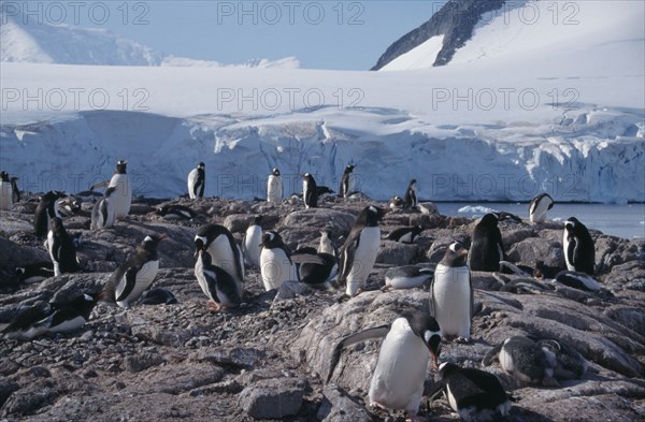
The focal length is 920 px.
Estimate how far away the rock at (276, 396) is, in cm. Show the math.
Endpoints: (238, 398), (304, 397)
True span ~ 32.4 cm
Span in the image = sqrt((304 - 238)**2 + (398 - 397)**2) = 66 px
Distance = focal length * true span / span in the image = 920 * 32.4 / 66 = 451.6 cm
